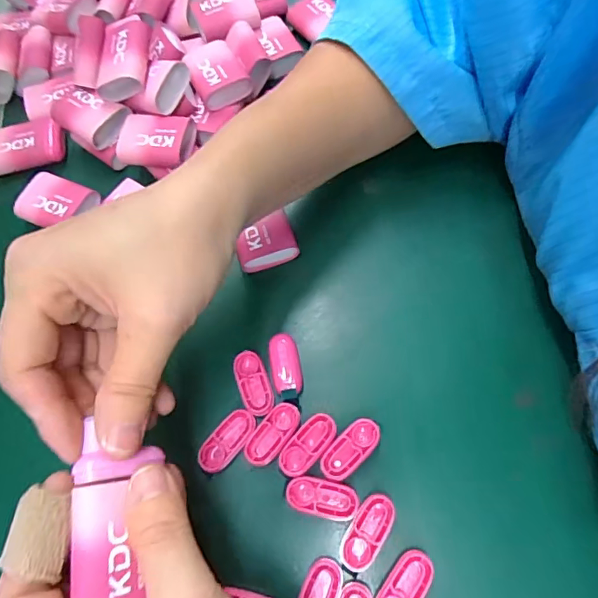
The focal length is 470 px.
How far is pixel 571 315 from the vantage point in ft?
0.74

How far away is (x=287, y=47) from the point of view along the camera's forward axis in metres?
0.33

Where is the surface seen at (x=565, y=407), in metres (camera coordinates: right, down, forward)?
(0.132, 0.054, 0.235)

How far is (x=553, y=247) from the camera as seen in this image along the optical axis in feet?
0.74

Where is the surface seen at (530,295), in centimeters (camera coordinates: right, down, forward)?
(12.6, -0.2, 25.8)

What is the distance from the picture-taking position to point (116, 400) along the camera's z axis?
0.17 metres

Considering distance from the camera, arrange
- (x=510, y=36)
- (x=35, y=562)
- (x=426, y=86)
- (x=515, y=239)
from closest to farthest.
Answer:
(x=35, y=562) → (x=510, y=36) → (x=426, y=86) → (x=515, y=239)

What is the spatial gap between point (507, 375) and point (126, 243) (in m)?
0.20

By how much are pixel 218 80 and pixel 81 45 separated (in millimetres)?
88

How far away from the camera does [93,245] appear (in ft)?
0.54

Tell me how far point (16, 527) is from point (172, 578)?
5.6 centimetres

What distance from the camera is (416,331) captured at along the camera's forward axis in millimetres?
268

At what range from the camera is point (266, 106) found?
0.21 m

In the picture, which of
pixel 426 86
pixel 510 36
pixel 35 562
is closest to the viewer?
pixel 35 562

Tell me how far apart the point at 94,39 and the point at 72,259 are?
0.21 m

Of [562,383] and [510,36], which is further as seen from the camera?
[562,383]

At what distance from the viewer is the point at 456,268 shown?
275mm

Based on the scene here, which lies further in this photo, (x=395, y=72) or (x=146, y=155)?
(x=146, y=155)

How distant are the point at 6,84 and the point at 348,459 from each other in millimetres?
362

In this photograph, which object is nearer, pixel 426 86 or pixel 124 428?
pixel 124 428

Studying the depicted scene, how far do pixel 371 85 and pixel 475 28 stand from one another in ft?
0.17

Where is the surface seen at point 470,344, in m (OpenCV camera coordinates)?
(0.094, 0.025, 0.259)

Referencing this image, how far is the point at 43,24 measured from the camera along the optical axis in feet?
1.16
